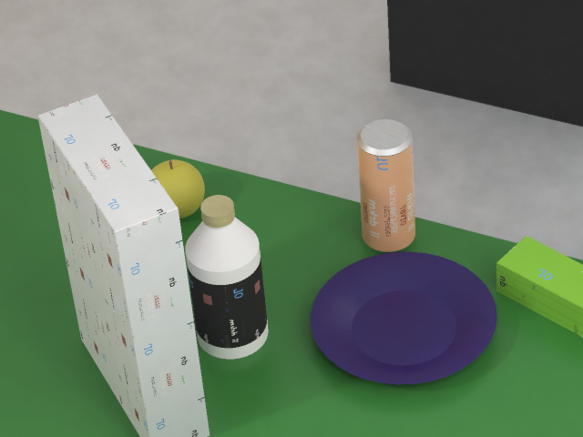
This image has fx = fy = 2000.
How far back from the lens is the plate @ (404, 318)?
Looking through the camera, the plate @ (404, 318) is about 6.3 feet away.
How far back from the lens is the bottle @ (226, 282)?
Looking through the camera, the bottle @ (226, 282) is about 6.0 feet away.
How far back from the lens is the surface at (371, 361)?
Looking through the camera, the surface at (371, 361) is about 6.1 feet away.
